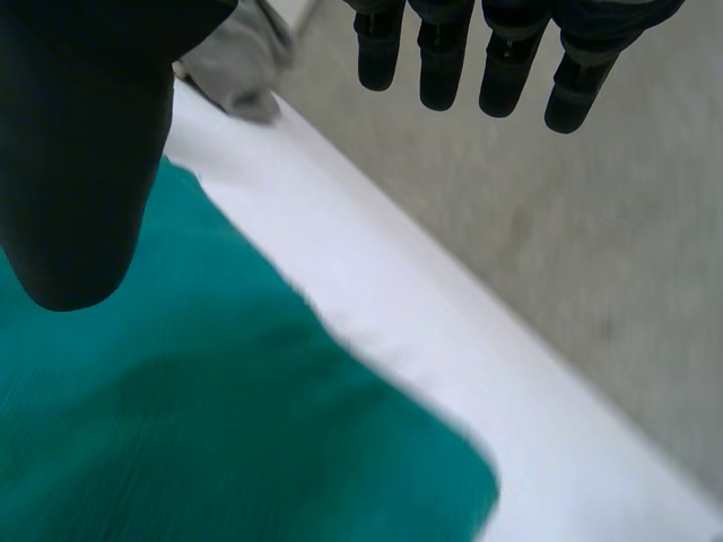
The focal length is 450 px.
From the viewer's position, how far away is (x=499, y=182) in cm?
67.2

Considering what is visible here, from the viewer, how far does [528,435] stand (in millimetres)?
367

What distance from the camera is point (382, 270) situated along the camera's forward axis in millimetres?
461

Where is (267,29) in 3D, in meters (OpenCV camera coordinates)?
(-0.124, -0.326, 0.606)

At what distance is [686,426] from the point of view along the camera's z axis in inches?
21.28

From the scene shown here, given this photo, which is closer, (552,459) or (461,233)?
(552,459)

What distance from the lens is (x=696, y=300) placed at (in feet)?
1.762

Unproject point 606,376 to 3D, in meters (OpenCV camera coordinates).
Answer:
(0.331, 0.146, 0.589)

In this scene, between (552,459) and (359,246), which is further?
(359,246)

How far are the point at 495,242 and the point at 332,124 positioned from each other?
1.276 feet

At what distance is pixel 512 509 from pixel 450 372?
0.118 meters

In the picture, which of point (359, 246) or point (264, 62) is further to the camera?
point (264, 62)

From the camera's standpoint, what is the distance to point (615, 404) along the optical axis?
0.583 metres

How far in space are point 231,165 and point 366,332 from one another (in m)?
0.222

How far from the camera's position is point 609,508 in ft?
1.154

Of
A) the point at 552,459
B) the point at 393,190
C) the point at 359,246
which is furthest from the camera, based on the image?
the point at 393,190

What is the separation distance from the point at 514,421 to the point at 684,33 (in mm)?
531

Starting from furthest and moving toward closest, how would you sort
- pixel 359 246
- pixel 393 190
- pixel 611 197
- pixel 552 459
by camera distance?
pixel 393 190 → pixel 611 197 → pixel 359 246 → pixel 552 459

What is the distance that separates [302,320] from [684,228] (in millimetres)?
519

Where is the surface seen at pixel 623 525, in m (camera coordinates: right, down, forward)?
(0.206, 0.201, 0.342)

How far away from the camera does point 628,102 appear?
57.9 cm

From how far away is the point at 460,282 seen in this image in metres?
0.620

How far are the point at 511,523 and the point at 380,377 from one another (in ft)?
0.375
